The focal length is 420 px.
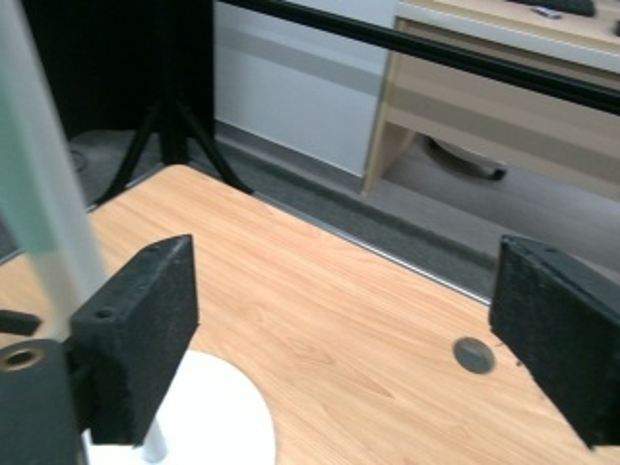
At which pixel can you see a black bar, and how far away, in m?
(500, 66), 0.926 m

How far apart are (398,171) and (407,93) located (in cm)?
48.6

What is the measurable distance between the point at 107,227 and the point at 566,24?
127.3 centimetres

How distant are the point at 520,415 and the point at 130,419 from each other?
48.2 cm

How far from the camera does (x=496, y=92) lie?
4.186ft

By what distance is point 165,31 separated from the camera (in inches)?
50.85

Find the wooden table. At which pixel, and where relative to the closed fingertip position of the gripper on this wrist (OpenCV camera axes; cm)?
(326, 291), offset (1.3, 7.0, 43.4)

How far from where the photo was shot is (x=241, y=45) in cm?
158.9

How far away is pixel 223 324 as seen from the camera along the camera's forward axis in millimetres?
494

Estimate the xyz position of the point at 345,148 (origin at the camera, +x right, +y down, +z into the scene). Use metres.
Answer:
(0.138, -0.325, 1.625)

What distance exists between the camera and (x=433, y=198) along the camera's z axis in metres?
1.727

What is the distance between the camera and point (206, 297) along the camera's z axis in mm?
520

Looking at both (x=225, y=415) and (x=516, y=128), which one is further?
(x=516, y=128)

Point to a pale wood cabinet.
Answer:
(576, 107)

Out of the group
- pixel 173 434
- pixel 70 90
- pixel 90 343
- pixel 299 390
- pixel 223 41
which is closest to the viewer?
pixel 90 343

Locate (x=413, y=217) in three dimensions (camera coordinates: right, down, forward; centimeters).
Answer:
(39.8, -5.6, 162.1)

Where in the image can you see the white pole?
(70, 248)

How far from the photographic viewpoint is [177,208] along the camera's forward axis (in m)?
0.640

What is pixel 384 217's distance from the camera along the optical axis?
1.604m

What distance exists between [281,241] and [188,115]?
41.22 inches

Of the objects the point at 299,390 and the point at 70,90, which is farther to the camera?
the point at 70,90
